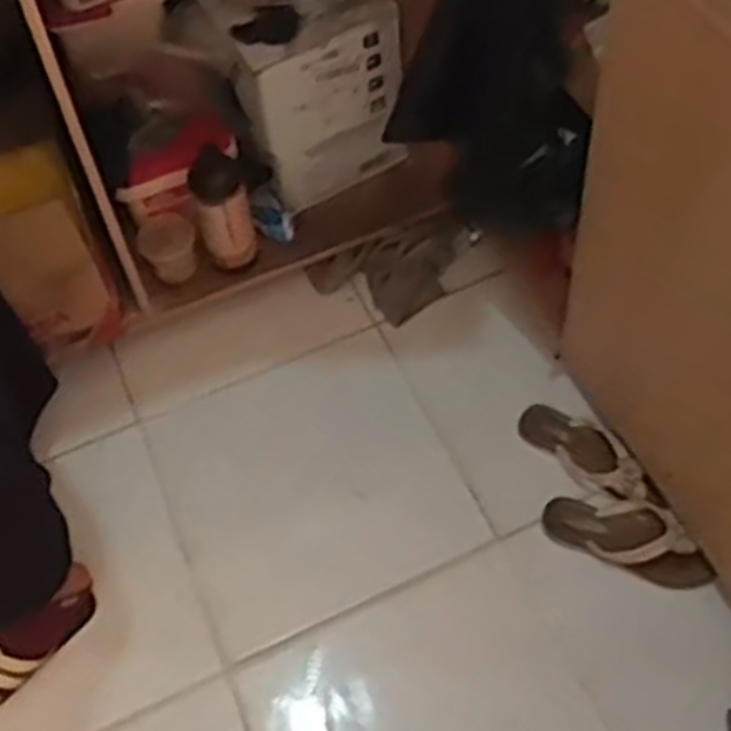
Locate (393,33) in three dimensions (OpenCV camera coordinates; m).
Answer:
(0.041, -0.489, 1.472)

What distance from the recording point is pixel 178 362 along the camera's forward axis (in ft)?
5.212

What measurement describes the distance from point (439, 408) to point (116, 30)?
0.768 m

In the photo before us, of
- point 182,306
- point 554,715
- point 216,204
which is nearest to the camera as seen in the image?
point 554,715

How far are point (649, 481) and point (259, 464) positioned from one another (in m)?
0.527

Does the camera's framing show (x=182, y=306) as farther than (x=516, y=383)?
Yes

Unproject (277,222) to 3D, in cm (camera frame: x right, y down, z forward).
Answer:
(-13.9, -22.5, 159.9)

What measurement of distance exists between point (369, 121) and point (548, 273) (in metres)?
0.360

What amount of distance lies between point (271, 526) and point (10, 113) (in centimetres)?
76.5

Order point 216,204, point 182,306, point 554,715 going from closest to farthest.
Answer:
1. point 554,715
2. point 216,204
3. point 182,306

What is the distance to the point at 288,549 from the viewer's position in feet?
4.685

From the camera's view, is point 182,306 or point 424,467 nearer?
point 424,467

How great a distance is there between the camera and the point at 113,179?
1509 mm

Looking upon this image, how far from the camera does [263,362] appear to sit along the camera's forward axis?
5.217 feet

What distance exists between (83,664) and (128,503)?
0.215 m

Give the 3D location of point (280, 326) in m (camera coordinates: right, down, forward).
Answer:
(-0.135, -0.062, 1.621)

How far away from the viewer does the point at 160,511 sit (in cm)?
145.7

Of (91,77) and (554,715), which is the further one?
(91,77)

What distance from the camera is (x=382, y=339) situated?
5.209 ft

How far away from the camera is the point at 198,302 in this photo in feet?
5.393

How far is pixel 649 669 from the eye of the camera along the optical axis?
132.5 centimetres

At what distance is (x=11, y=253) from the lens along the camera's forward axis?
4.446 feet

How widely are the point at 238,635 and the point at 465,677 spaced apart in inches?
11.59
